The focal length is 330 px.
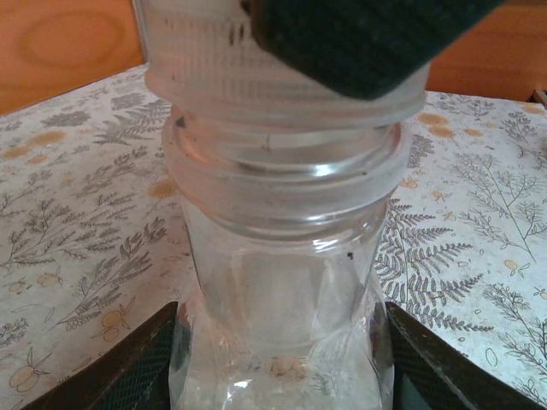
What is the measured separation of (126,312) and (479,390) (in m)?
0.196

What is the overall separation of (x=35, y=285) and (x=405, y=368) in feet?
0.775

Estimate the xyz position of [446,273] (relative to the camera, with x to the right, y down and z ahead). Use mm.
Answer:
(117, 47, 225)

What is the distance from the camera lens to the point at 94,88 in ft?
1.820

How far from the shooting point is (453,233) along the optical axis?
10.14 inches

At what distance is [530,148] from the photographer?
1.223ft

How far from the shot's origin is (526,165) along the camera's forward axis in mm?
341

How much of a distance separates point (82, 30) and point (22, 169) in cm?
38.4

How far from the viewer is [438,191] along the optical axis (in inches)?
11.94

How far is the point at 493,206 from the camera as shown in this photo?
0.285 metres

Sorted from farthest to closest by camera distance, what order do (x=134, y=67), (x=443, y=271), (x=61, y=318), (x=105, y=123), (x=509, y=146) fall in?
(x=134, y=67) → (x=105, y=123) → (x=509, y=146) → (x=443, y=271) → (x=61, y=318)

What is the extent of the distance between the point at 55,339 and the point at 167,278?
69mm

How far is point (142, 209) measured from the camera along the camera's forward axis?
28.3 centimetres

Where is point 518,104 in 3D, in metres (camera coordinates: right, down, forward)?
(0.357, -0.146, 0.482)

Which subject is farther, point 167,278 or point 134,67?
point 134,67

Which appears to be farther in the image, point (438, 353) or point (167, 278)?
point (167, 278)

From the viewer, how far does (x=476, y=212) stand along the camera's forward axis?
27.8cm
